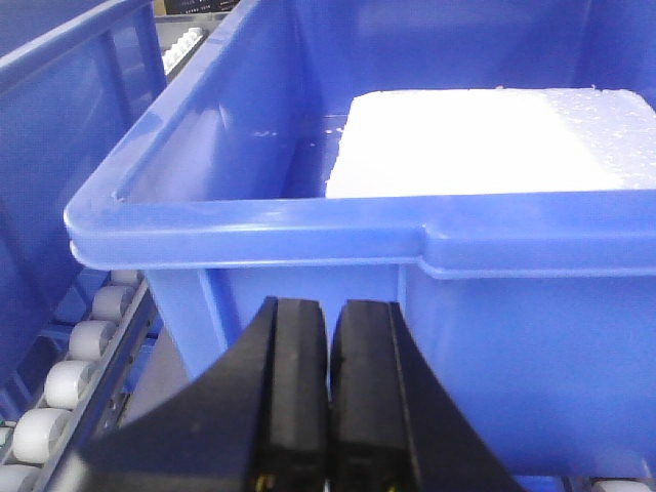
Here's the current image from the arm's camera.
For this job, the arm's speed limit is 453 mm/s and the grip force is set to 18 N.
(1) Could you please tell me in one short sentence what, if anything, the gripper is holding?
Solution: The gripper does not appear to be holding anything.
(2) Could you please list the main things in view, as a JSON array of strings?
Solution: ["blue plastic bins", "white package", "rails with rollers", "dark gripper fingers"]
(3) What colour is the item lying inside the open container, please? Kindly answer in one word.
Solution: White
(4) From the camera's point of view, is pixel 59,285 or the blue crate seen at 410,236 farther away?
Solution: Pixel 59,285.
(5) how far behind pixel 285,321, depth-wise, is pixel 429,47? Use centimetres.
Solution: 46.1cm.
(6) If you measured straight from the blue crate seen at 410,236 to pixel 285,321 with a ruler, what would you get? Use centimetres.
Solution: 5.1cm.
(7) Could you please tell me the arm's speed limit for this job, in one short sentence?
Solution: The arm's speed limit is 453 mm/s.
